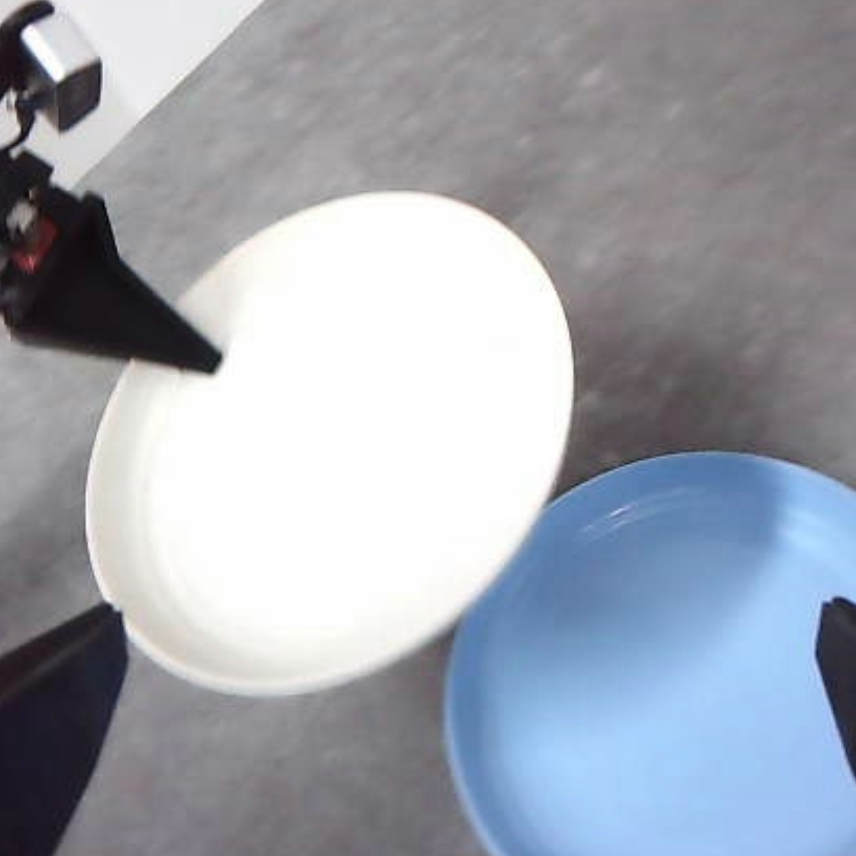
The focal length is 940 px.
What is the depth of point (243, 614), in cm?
33.8
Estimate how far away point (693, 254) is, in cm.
52.3
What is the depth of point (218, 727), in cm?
44.7
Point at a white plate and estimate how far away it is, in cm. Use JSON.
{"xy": [333, 442], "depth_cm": 36.6}
